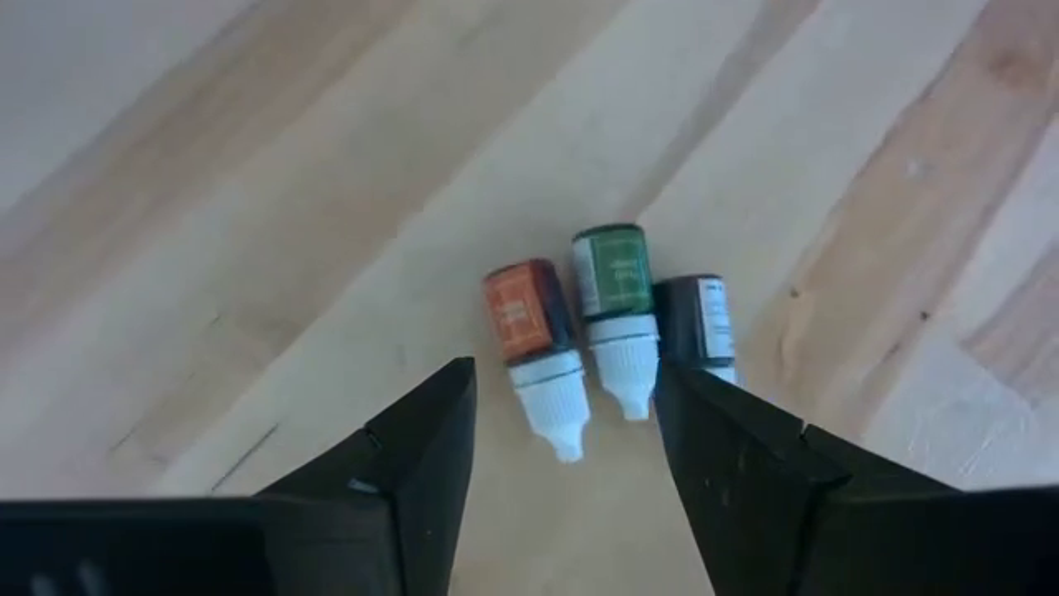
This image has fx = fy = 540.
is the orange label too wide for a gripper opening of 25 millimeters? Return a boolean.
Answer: false
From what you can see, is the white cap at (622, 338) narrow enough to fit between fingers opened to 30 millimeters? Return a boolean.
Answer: true
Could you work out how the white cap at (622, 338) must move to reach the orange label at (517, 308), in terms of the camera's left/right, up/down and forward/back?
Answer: 25 millimeters left, 7 millimeters up, 2 millimeters back
